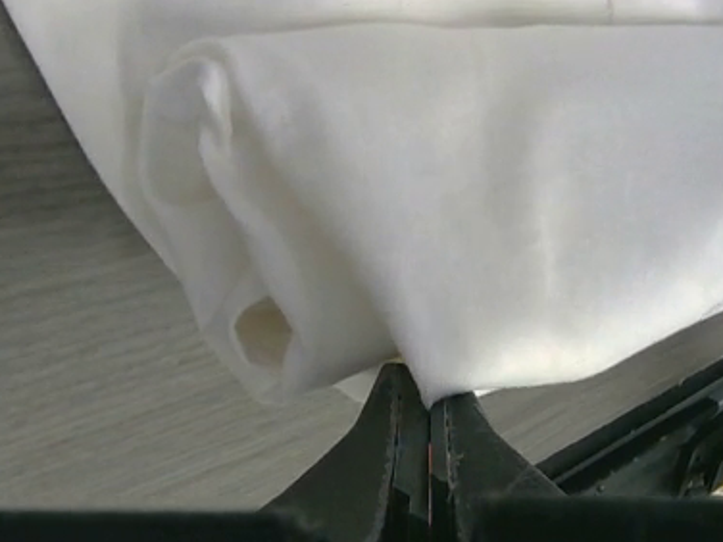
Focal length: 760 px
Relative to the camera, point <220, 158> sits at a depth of 5.6 inches.
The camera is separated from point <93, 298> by 7.1 inches.
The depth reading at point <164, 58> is 6.3 inches.
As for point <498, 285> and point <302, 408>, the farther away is point <302, 408>.
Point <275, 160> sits 5.4 inches from the camera.
